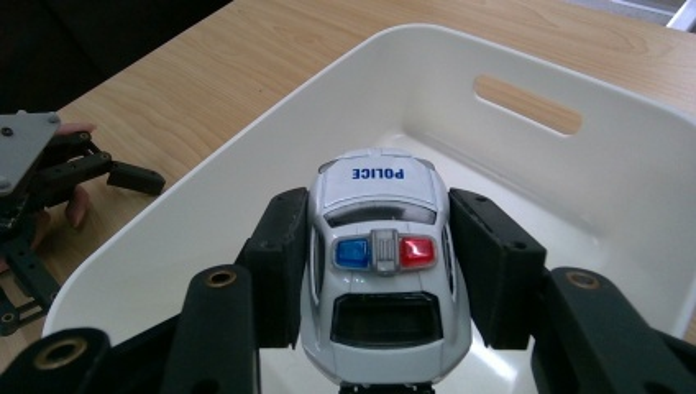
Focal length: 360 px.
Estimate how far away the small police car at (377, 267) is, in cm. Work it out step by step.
True size ≈ 3.6 cm
Endpoints: (307, 267), (458, 267)
Size in pixels = 458 − 307 = 151 px
Distance = focal length × true size / size in pixels = 360 × 3.6 / 151 = 8.6 cm
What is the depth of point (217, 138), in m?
0.34
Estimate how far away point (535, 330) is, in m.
0.07
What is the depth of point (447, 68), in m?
0.24
